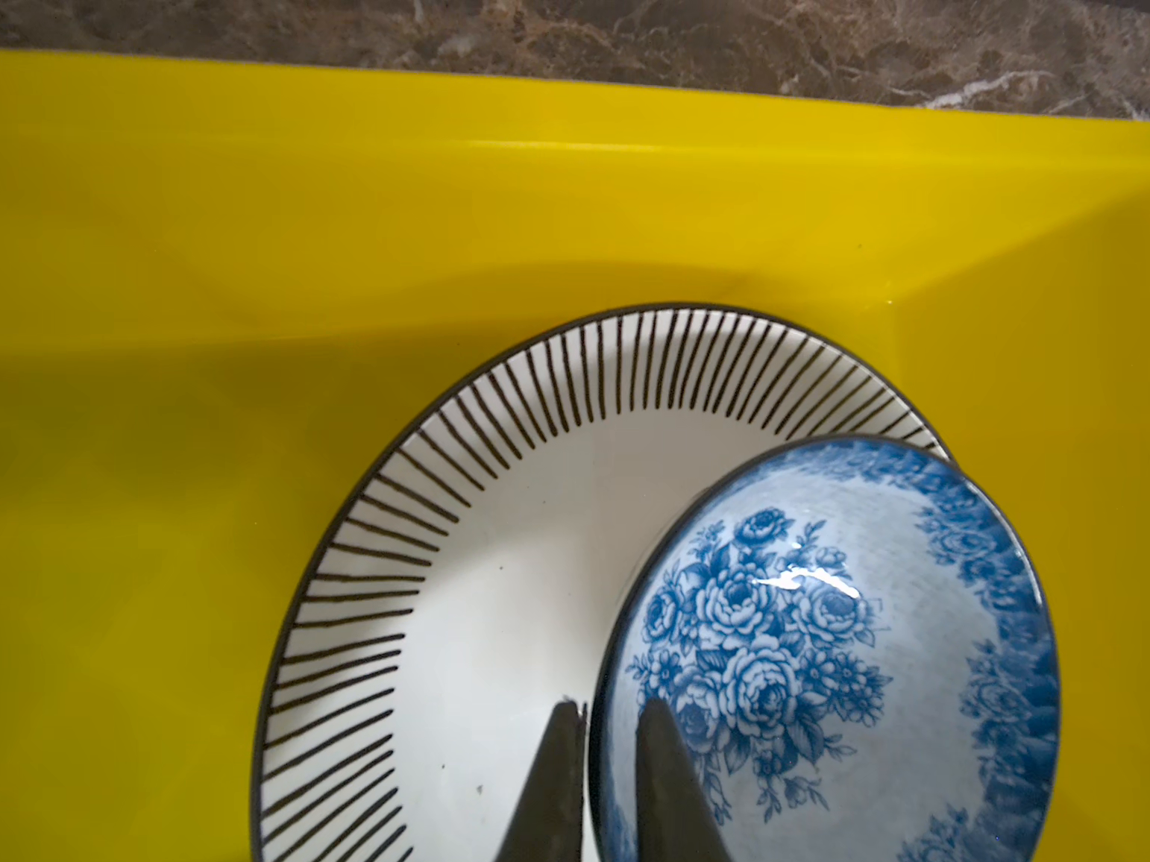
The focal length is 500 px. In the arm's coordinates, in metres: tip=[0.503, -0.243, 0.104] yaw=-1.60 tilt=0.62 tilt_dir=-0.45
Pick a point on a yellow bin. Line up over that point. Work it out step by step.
Yellow bin: at (131, 232)
Going straight down, the gripper lands at: (604, 738)
Error right in the image ~ -0.085 m
Error up in the image ~ 0.087 m
Image right, in the arm's axes = (cos(yaw), sin(yaw)) = (cos(-1.60), sin(-1.60)) = (-0.029, -1.000)
Image up, in the arm's axes = (-sin(yaw), cos(yaw)) = (1.000, -0.029)
Move = error right * image right + error up * image up = -0.085 * (-0.029, -1.000) + 0.087 * (1.000, -0.029) = (0.089, 0.082) m
New position = tip + move = (0.503, -0.243) + (0.089, 0.082) = (0.592, -0.161) m
Distance to move = sqrt(0.089**2 + 0.082**2) = 0.121 m
Lined up before the move (within 0.02 m)? 0.121 >= 0.02, so no
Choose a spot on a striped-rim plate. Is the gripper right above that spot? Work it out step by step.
Striped-rim plate: at (504, 543)
Going straight down, the gripper lands at: (604, 738)
Error right in the image ~ -0.014 m
Error up in the image ~ 0.030 m
Image right, in the arm's axes = (cos(yaw), sin(yaw)) = (cos(-1.60), sin(-1.60)) = (-0.029, -1.000)
Image up, in the arm's axes = (-sin(yaw), cos(yaw)) = (1.000, -0.029)
Move = error right * image right + error up * image up = -0.014 * (-0.029, -1.000) + 0.030 * (1.000, -0.029) = (0.030, 0.013) m
New position = tip + move = (0.503, -0.243) + (0.030, 0.013) = (0.533, -0.230) m
Distance to move = sqrt(0.030**2 + 0.013**2) = 0.033 m
Lined up (within 0.02 m)? 0.033 >= 0.02, so no
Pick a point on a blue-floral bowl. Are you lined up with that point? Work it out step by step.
Blue-floral bowl: at (828, 643)
Going straight down, the gripper lands at: (604, 738)
Error right in the image ~ 0.078 m
Error up in the image ~ 0.001 m
Image right, in the arm's axes = (cos(yaw), sin(yaw)) = (cos(-1.60), sin(-1.60)) = (-0.029, -1.000)
Image up, in the arm's axes = (-sin(yaw), cos(yaw)) = (1.000, -0.029)
Move = error right * image right + error up * image up = 0.078 * (-0.029, -1.000) + 0.001 * (1.000, -0.029) = (-0.001, -0.078) m
New position = tip + move = (0.503, -0.243) + (-0.001, -0.078) = (0.502, -0.321) m
Distance to move = sqrt((-0.001)**2 + (-0.078)**2) = 0.078 m
Lined up (within 0.02 m)? 0.078 >= 0.02, so no
